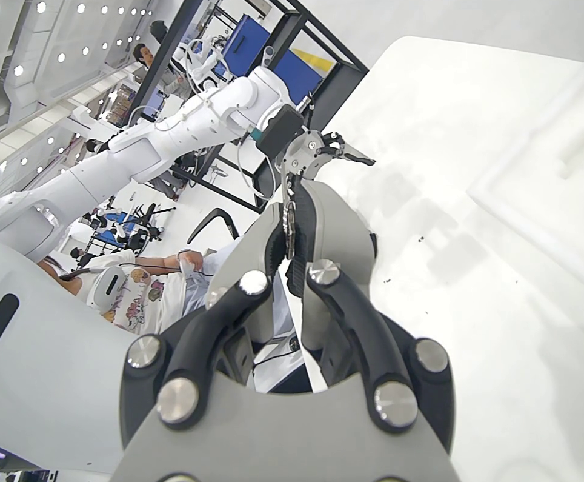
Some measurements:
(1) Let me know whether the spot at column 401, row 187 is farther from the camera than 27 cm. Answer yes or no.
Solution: Yes.
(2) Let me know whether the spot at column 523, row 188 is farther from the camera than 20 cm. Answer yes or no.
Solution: Yes.
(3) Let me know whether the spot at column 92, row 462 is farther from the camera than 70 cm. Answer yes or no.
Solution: No.
